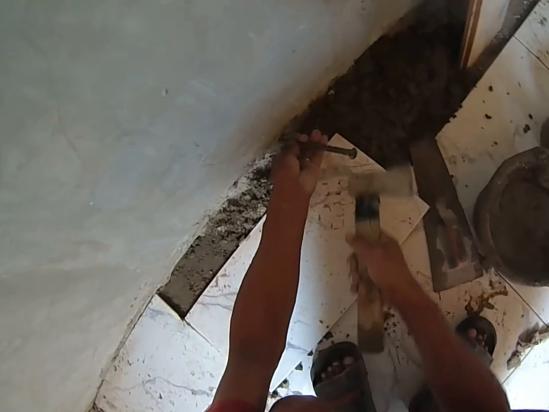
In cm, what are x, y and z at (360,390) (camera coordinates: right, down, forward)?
(15.5, 35.2, 49.3)

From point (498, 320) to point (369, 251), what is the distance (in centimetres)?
38.9

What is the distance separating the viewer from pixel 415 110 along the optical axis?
0.522m

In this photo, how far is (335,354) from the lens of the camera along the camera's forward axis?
54.4cm

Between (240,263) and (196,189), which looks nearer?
(196,189)

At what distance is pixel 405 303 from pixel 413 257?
203mm

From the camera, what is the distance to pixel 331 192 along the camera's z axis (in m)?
0.564

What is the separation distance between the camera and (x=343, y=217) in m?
0.553

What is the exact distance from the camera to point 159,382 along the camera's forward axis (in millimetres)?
642

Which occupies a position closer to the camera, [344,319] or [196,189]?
[196,189]

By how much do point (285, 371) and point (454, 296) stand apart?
377 millimetres

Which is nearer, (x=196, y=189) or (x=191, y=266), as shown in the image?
(x=196, y=189)

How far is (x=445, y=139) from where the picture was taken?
526 mm

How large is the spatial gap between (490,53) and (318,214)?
0.580 metres

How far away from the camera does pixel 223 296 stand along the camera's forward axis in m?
0.604

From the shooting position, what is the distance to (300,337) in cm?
56.0

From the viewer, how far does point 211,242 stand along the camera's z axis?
629 mm

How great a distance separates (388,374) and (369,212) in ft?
1.189

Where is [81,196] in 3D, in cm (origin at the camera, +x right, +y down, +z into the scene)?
(-16.5, -1.2, 22.2)

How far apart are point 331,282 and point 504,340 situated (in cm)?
41.8

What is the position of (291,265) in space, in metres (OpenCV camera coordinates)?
(0.023, 0.084, 0.429)
